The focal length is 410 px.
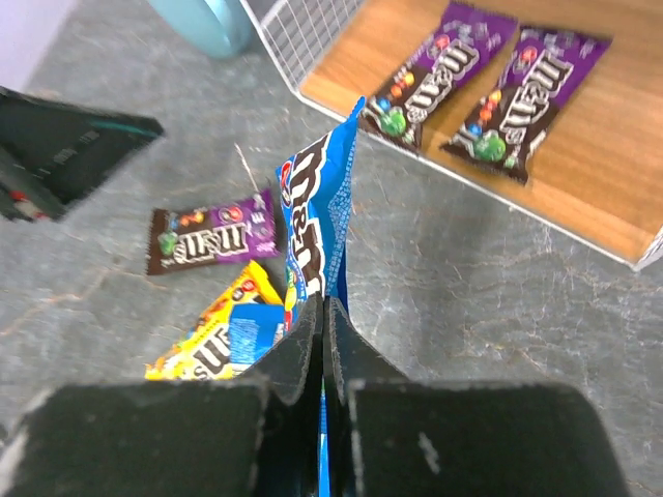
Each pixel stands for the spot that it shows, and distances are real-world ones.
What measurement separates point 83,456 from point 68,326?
42.7cm

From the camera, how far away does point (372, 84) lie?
339 millimetres

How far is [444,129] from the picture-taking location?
1.013 feet

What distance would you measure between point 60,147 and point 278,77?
0.736 feet

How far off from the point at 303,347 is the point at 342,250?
5.8 cm

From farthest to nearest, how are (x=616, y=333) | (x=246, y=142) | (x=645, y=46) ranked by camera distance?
(x=246, y=142)
(x=645, y=46)
(x=616, y=333)

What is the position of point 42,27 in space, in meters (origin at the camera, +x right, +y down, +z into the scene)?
(-0.385, -0.299, 0.539)

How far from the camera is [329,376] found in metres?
0.080

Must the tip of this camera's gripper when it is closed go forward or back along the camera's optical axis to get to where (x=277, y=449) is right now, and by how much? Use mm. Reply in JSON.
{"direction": "back", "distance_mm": 107}

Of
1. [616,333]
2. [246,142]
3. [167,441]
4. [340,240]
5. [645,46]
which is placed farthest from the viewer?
[246,142]

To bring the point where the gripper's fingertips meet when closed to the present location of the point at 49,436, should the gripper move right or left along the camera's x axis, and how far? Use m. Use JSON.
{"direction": "left", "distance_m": 0.020}

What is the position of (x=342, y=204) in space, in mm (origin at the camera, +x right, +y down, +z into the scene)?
(5, -17, 154)

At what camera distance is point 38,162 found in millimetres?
217

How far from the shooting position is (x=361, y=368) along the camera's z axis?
83 millimetres

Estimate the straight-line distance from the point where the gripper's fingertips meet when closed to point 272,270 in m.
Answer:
0.190

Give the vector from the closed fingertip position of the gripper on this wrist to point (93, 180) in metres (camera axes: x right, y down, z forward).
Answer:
(-0.137, -0.061, 0.088)

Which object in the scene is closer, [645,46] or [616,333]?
[616,333]

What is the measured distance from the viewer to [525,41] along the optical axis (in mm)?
291

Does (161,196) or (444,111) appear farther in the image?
(161,196)

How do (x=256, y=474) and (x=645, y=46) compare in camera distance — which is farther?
(x=645, y=46)

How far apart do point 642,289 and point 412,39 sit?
10.03 inches

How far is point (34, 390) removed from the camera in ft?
1.230

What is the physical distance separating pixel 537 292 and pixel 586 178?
83 mm

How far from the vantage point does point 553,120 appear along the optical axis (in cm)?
28.6

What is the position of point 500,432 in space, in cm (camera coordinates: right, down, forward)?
(1.3, 1.4, 3.1)

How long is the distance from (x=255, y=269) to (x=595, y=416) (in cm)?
30.4

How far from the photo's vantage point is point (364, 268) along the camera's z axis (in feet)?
1.026
